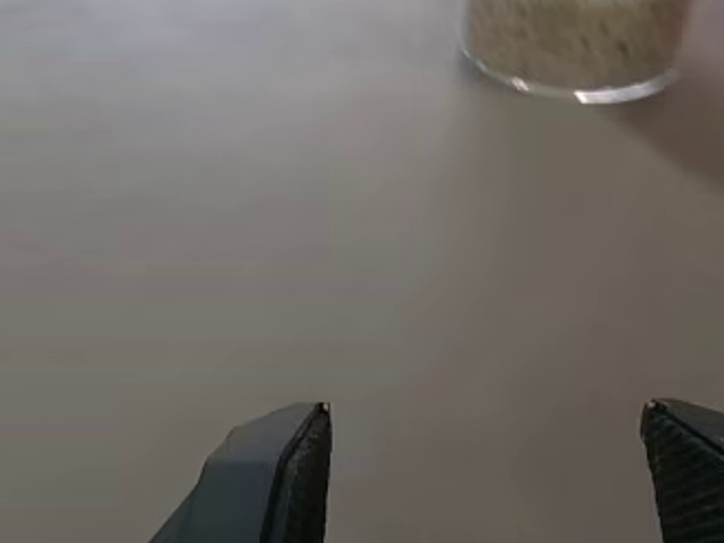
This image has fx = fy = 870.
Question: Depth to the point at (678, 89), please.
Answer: 25.8 cm.

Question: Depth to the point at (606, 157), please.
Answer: 23.4 cm.

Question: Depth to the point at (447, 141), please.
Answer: 23.9 cm.

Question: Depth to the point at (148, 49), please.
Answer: 27.7 cm.

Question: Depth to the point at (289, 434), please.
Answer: 8.4 cm.

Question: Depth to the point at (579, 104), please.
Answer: 25.3 cm.

